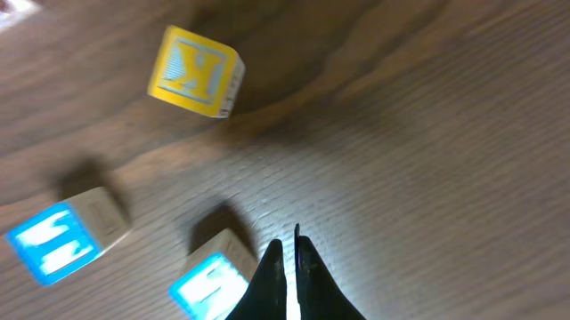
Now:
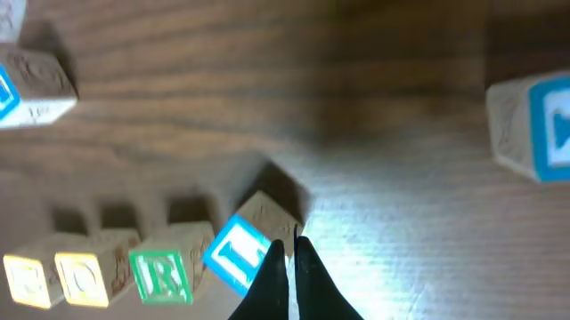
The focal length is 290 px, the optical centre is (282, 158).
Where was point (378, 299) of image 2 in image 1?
out of view
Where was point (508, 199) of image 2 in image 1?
[113, 276]
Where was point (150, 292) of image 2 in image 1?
out of view
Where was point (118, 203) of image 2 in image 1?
out of view
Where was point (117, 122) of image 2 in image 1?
out of view
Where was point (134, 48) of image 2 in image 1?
out of view
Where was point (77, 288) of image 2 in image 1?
out of view
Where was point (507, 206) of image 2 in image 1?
[115, 281]
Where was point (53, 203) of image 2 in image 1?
out of view
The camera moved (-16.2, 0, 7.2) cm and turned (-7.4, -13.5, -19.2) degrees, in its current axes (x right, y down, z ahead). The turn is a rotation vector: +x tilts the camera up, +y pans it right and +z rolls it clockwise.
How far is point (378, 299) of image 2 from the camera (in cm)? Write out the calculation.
Match in image 1: out of view, so can't triangulate
Depth by eye ≈ 14.1 cm
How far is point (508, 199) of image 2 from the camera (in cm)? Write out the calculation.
Match in image 1: (113, 276)
Lens distortion: small
Corrected for the turn = (113, 276) rotated by (7.4, 13.5, 19.2) degrees = (179, 182)
Shift in x = 179 - 508 = -329 px
Pixels from centre = 179 - 282 = -103 px
Depth = (focal length · move right - pixels from centre · move ahead) / shift = (290 · (-16.2) - (-103) · 7.2) / (-329) = (-4698 - (-741.6)) / (-329) = -3956.4 / (-329) = 12.0 cm
